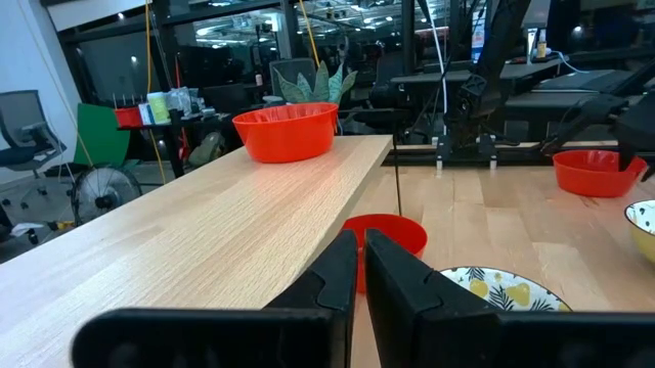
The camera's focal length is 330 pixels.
To aim the arm at the patterned bowl seen at (506, 289), jog it 0.146 m right and 0.130 m down.
Ignoring sideways offset, the patterned bowl seen at (506, 289) is ahead of the fingertips along the tool axis by 0.148 m.
